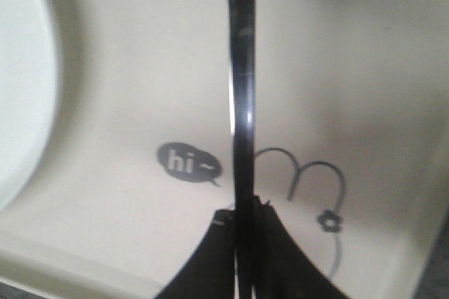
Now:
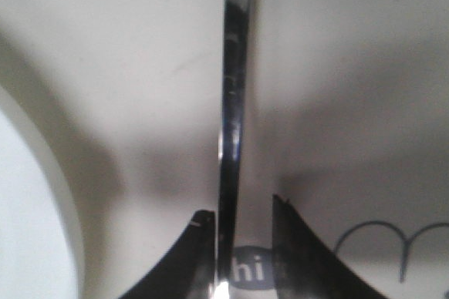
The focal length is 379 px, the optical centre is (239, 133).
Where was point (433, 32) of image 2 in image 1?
[353, 22]
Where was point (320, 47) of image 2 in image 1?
[277, 10]
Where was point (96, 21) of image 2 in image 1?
out of view
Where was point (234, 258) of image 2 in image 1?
[173, 150]
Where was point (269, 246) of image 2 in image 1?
[201, 148]
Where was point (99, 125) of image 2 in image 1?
[103, 19]
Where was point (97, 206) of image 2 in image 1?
[82, 81]
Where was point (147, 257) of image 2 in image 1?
[108, 133]
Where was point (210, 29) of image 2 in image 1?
out of view
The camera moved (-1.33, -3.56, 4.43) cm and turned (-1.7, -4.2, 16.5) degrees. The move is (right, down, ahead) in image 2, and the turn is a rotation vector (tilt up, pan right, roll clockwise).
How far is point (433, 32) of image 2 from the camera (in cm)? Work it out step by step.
Same point in image 1: (353, 22)
Lens distortion: small
Corrected for the turn = (353, 22) rotated by (1.7, 4.2, -16.5) degrees = (346, -26)
Parallax in x = 346 - 433 = -87 px
Pixels from centre = 346 - 239 = 107 px
Depth = (focal length · move right - pixels from centre · move ahead) / parallax = (379 · (-1.33) - 107 · 4.43) / (-87) = (-504.07 - 474.01) / (-87) = -978.08 / (-87) = 11.2 cm
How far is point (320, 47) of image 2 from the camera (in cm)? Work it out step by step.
Same point in image 1: (277, 10)
Lens distortion: small
Corrected for the turn = (277, 10) rotated by (1.7, 4.2, -16.5) degrees = (267, -13)
Parallax in y = -13 - 47 = -60 px
Pixels from centre = -13 - 133 = -146 px
Depth = (focal length · move down - pixels from centre · move ahead) / parallax = (379 · (-3.56) - (-146) · 4.43) / (-60) = (-1349.24 - (-646.78)) / (-60) = -702.46 / (-60) = 11.7 cm
